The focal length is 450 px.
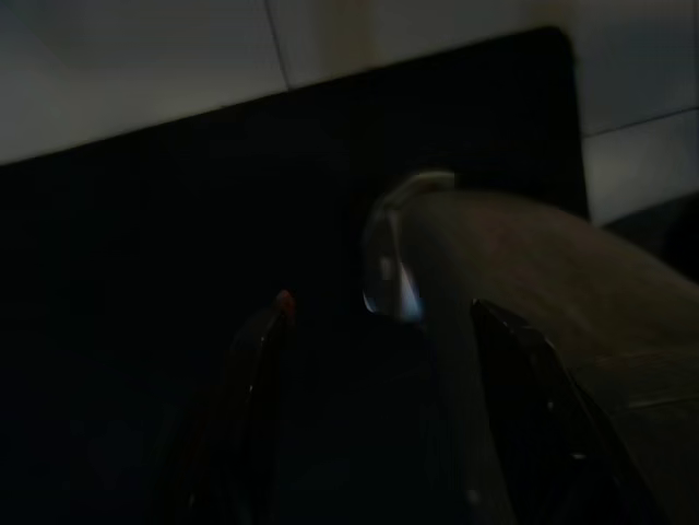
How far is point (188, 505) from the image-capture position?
0.060 m

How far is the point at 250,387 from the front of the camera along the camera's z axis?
7.5cm

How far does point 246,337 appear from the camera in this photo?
8.6 centimetres

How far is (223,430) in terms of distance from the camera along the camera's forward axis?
0.068m
